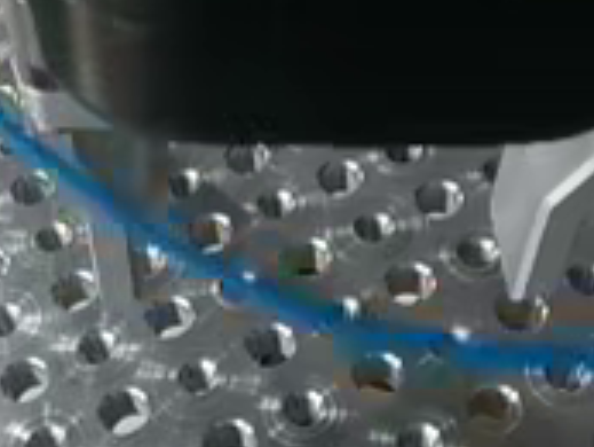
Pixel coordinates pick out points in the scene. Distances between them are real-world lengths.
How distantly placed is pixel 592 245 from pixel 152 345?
8.2 cm

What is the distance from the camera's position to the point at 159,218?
0.672 ft

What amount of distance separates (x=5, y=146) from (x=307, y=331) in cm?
8.1

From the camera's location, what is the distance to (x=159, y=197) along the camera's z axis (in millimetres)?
208

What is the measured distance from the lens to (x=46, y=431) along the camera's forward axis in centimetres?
18.0

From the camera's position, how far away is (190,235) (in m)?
0.20

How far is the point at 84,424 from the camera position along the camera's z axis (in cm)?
17.9

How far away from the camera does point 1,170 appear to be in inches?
8.52

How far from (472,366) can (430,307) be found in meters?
0.01

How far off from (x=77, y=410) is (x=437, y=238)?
73mm

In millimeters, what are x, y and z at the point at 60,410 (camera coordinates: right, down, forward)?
(-42, 33, 181)

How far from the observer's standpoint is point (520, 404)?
17.5cm

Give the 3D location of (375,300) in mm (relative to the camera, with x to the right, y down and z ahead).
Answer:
(14, 14, 190)

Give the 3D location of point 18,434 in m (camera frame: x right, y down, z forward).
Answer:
(-0.048, 0.037, 0.179)

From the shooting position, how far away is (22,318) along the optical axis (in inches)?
7.63

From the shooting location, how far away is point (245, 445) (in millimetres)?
181

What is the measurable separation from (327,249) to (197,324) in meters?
0.03
